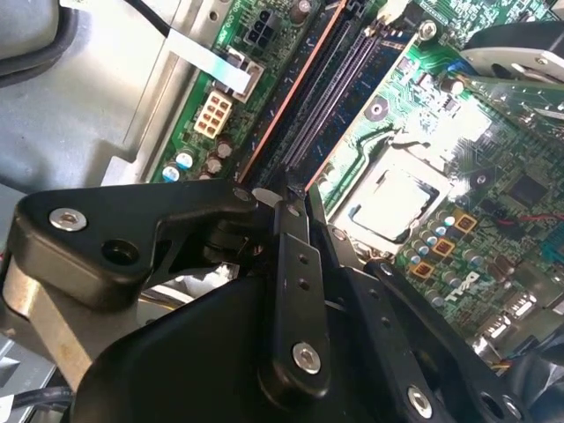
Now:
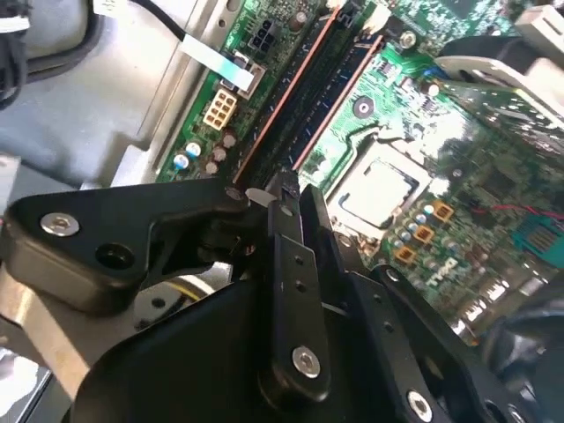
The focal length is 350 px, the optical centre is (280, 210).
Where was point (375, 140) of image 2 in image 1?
[390, 145]
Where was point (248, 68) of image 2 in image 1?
[244, 67]
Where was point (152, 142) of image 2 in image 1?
[139, 152]
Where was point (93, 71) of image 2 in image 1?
[70, 74]
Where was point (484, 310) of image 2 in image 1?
[508, 326]
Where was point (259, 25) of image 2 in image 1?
[256, 17]
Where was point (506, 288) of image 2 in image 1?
[533, 303]
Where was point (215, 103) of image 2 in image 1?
[207, 108]
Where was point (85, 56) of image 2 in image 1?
[60, 57]
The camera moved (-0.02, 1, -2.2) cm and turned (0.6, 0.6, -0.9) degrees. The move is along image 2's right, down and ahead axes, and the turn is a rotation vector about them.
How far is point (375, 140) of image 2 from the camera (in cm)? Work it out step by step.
Same point in image 1: (390, 145)
Lens distortion: small
Without the rotation = (390, 145) rotated by (-0.6, -0.6, 0.9) degrees = (387, 151)
Disparity in x = 387 - 375 = 12 px
Pixels from centre = 387 - 280 = 107 px
Depth = (focal length · move right - pixels from centre · move ahead) / disparity = (350 · (-0.02) - 107 · (-2.2)) / 12 = (-7 - (-235.4)) / 12 = 228.4 / 12 = 19.0 cm
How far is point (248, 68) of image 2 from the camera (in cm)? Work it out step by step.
Same point in image 1: (244, 67)
Lens distortion: small
Without the rotation = (244, 67) rotated by (-0.6, -0.6, 0.9) degrees = (243, 71)
Disparity in x = 243 - 248 = -5 px, too small to triangulate
Estimated depth ≈ 17.1 cm
